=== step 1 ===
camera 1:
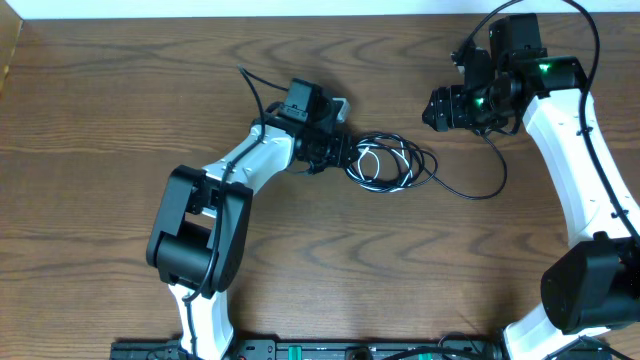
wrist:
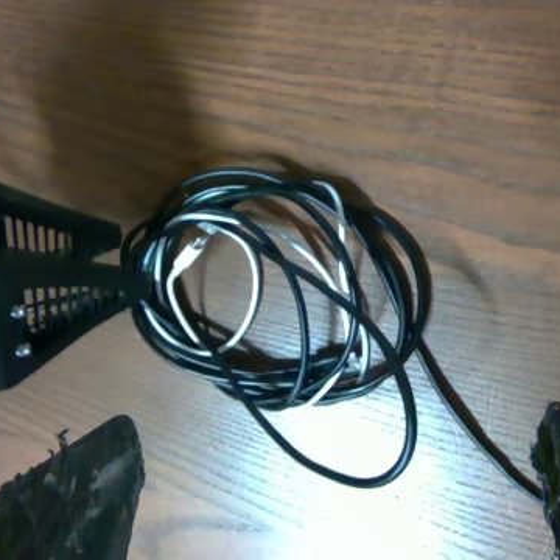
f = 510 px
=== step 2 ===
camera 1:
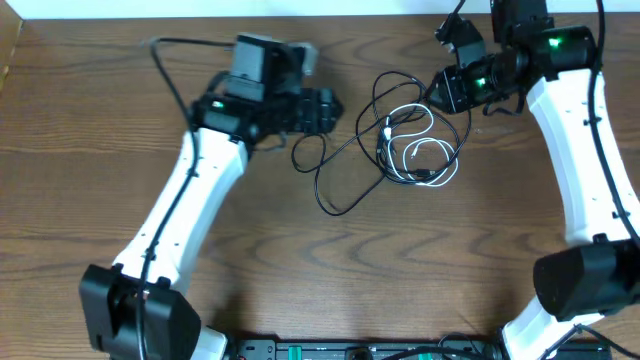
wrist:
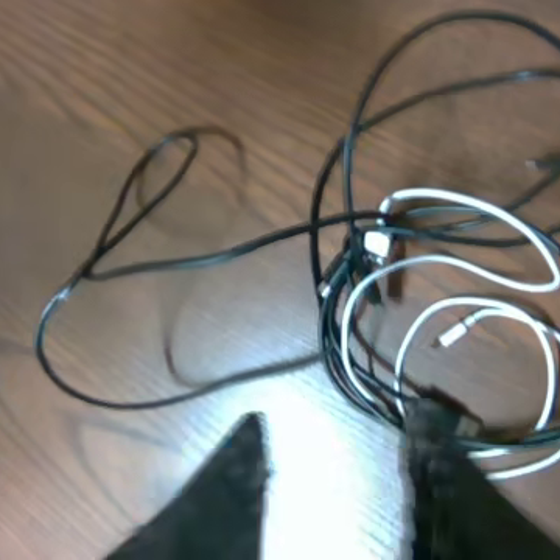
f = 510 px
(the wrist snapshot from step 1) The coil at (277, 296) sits 28.9 cm from the camera.
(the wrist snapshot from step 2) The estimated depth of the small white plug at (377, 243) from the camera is 32.6 cm.
